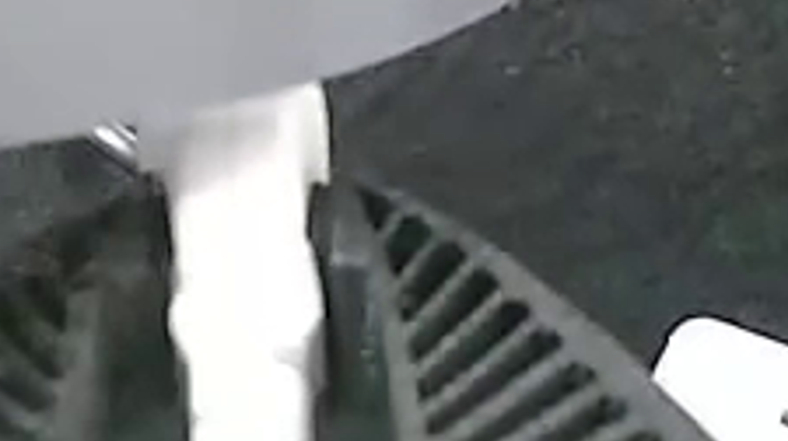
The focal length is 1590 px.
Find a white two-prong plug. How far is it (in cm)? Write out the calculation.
Location: (250, 327)
Edges: (176, 351), (323, 351)
Apparent size = 323 − 176 = 147 px
Real size ≈ 1.1 cm
Distance = focal length × real size ÷ apparent size = 1590 × 1.1 ÷ 147 = 11.9 cm
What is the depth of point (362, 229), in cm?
12.5
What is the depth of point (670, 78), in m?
0.226
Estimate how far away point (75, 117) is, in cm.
10.7
